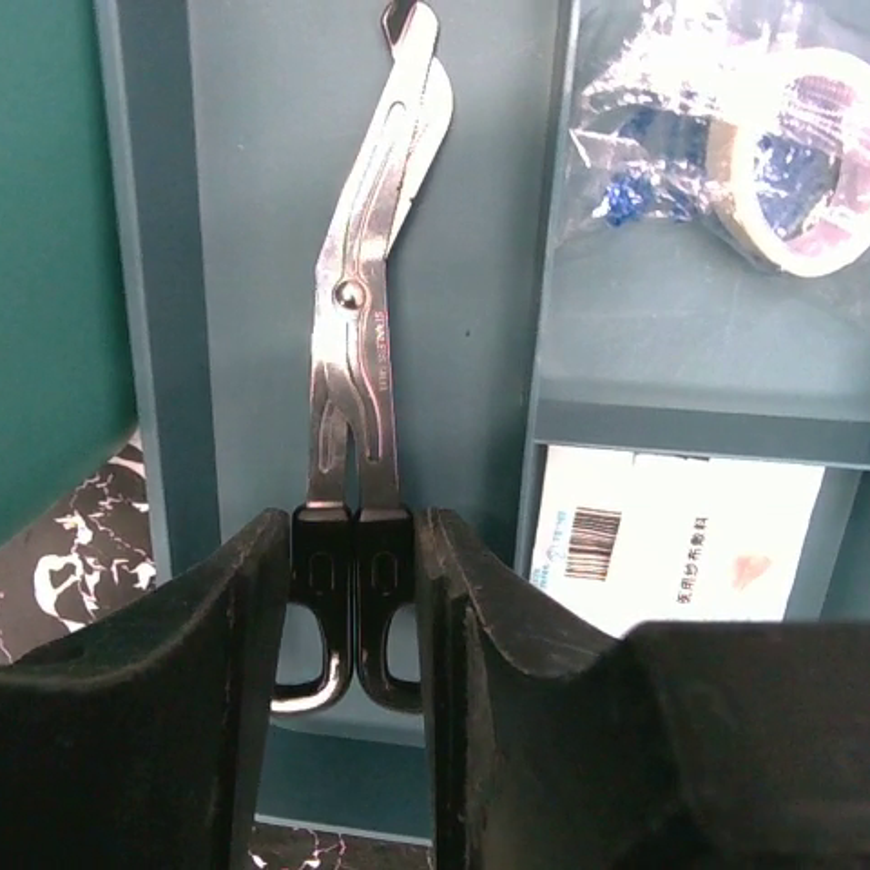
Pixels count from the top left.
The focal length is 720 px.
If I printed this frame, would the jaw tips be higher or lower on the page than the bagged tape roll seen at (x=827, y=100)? lower
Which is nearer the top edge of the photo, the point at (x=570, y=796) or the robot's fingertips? the robot's fingertips
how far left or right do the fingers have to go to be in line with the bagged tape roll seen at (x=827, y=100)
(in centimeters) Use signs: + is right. 8.0
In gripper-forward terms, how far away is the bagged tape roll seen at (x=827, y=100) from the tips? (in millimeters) 32
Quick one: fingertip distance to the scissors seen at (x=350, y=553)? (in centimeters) 0.8
